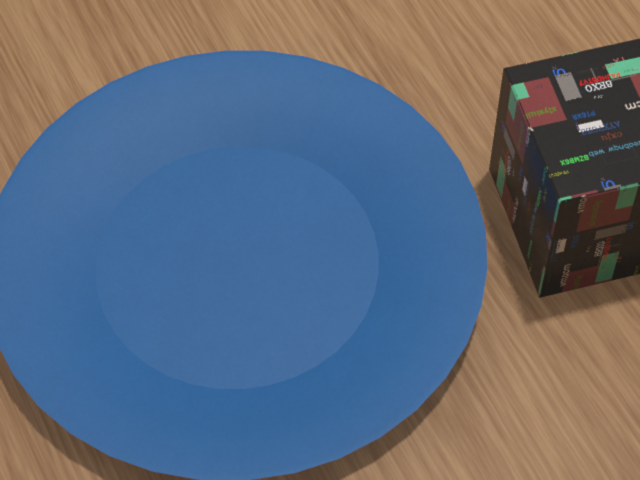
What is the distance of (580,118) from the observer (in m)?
0.630

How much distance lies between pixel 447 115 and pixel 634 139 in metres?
0.121

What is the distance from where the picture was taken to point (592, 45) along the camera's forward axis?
745 mm

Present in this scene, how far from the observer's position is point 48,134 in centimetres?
70.1

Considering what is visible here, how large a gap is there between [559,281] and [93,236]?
0.202 m

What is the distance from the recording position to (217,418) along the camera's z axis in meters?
0.632

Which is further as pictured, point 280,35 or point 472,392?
point 280,35

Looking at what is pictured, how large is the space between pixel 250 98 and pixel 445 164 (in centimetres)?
9.6

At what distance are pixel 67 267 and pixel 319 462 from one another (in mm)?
144

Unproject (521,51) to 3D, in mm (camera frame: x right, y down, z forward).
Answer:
(96, -89, 744)

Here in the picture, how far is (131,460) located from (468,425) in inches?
5.41

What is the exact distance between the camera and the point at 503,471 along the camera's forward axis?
2.066ft

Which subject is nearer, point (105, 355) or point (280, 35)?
point (105, 355)

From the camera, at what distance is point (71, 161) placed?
69.7cm

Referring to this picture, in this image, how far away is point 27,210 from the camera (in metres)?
0.682

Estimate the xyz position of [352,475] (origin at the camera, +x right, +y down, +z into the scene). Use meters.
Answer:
(0.013, 0.095, 0.630)

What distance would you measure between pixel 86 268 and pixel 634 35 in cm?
28.3

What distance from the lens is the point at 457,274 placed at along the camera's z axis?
2.173 feet

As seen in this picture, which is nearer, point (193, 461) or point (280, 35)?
point (193, 461)

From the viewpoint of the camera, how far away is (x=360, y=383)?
639 millimetres

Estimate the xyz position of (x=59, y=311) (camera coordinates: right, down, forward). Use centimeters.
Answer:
(-11.0, 3.0, 65.9)
